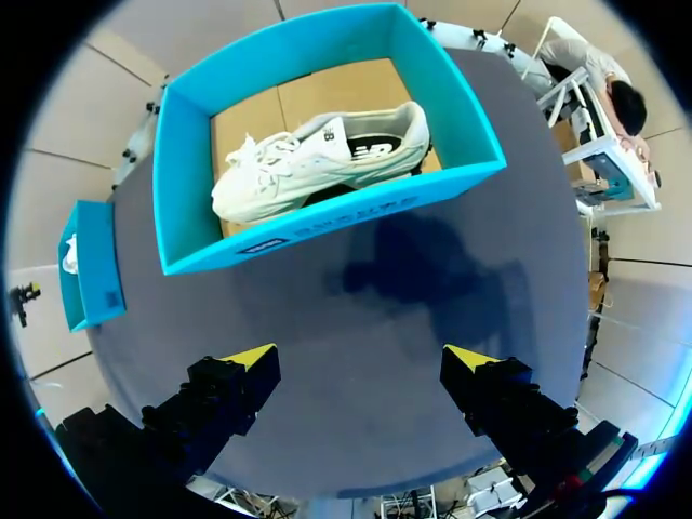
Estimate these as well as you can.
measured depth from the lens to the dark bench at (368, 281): 31.9cm
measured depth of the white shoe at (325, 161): 19.7cm
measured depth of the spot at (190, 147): 24.4cm
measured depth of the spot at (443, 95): 21.0cm
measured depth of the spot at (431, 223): 31.1cm
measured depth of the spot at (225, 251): 19.4cm
